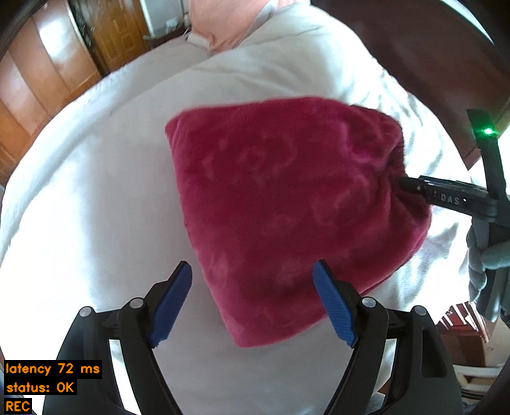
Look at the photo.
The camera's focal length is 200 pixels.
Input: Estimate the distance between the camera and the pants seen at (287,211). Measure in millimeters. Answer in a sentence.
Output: The pants seen at (287,211) appear at a camera distance of 186 millimetres.
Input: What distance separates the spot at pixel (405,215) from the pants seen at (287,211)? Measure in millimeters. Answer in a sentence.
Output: A straight line from the spot at pixel (405,215) to the pants seen at (287,211) would be 152 millimetres long.
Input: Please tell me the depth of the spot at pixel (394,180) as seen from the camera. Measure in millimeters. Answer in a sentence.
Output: The distance between the lens and the spot at pixel (394,180) is 210 millimetres.
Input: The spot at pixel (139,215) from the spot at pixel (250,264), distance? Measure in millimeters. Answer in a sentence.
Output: The distance from the spot at pixel (139,215) to the spot at pixel (250,264) is 208 millimetres.
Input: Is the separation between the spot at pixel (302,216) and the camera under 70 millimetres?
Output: no
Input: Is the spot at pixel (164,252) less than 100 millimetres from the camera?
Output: no
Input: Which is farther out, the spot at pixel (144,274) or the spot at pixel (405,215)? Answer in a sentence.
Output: Of the spot at pixel (144,274) and the spot at pixel (405,215), the more distant from the viewpoint is the spot at pixel (144,274).
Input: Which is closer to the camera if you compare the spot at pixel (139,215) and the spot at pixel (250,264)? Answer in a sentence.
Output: Between the spot at pixel (250,264) and the spot at pixel (139,215), the nearer to the camera turns out to be the spot at pixel (250,264).
